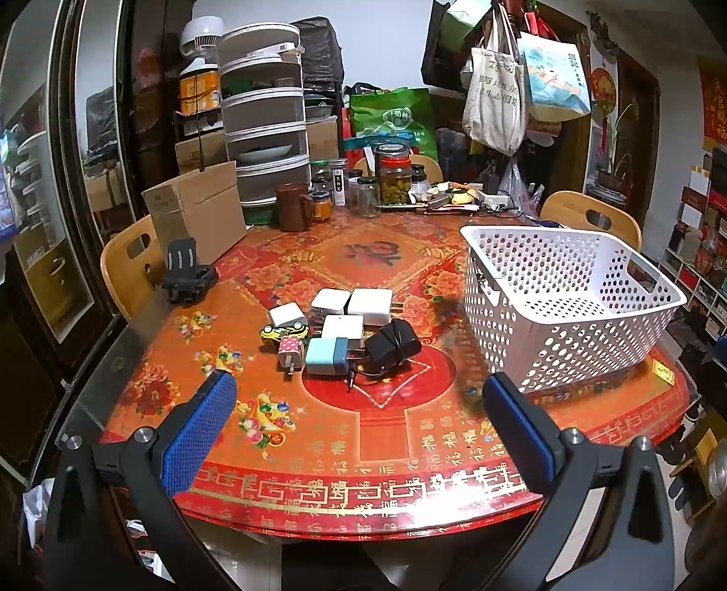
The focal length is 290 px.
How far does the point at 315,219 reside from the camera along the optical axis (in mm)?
751

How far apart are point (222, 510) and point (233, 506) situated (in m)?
0.014

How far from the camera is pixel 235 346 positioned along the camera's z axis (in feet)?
1.235

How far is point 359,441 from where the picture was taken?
0.852ft

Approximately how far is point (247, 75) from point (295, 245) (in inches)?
20.09

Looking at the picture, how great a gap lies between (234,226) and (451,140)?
1.115 m

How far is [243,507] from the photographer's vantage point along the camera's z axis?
0.194 m

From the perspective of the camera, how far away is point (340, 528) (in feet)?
0.608

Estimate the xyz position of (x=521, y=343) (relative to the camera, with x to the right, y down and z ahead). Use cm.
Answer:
(13.7, 4.2, 22.2)

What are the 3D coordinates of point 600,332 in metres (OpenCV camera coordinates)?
(0.233, 0.039, 0.213)

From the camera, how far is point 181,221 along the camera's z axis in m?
0.478

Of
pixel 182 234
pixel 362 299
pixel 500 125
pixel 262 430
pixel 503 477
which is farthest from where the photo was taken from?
pixel 500 125

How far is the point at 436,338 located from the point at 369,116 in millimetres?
1169

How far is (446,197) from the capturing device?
2.577 ft

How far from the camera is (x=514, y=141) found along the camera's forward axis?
0.833 metres

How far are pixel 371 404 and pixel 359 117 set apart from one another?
128.8 cm

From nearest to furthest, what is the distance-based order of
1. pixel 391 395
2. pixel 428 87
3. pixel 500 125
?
pixel 391 395, pixel 500 125, pixel 428 87

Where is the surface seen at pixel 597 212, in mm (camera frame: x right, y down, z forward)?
(762, -260, 682)

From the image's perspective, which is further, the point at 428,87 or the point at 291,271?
the point at 428,87

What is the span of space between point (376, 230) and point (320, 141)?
639 millimetres

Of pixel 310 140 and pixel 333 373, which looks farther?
pixel 310 140

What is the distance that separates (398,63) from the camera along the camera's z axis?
1.199 meters

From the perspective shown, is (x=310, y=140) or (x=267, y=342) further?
(x=310, y=140)
